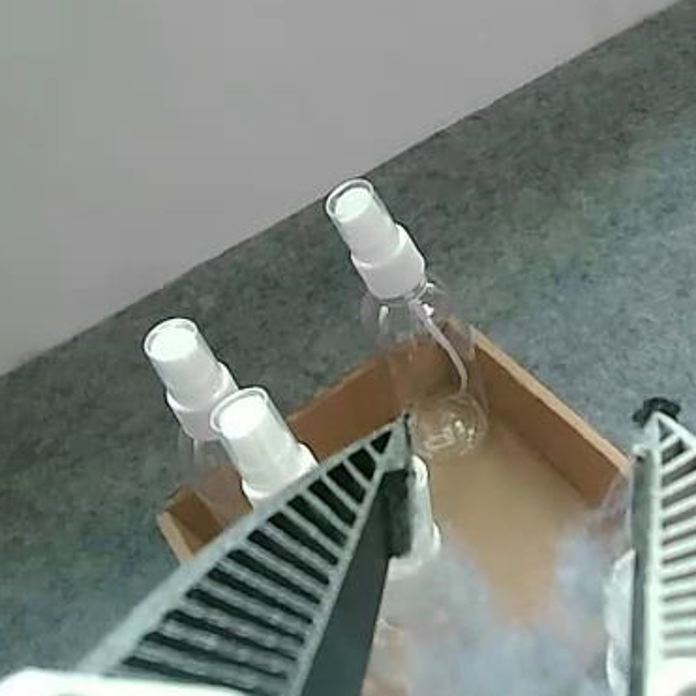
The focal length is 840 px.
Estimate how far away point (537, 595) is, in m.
0.331
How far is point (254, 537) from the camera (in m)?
0.107
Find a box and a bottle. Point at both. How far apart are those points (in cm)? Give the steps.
Box: at (543, 468), depth: about 36.6 cm
Bottle: at (415, 323), depth: about 31.8 cm
Difference in the image plane: about 8.3 cm
Depth difference = 36.6 - 31.8 = 4.8 cm
Straight-line distance = sqrt(difference in the image plane^2 + depth difference^2) = sqrt(8.3^2 + 4.8^2) = 9.6 cm
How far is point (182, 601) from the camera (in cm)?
9.4
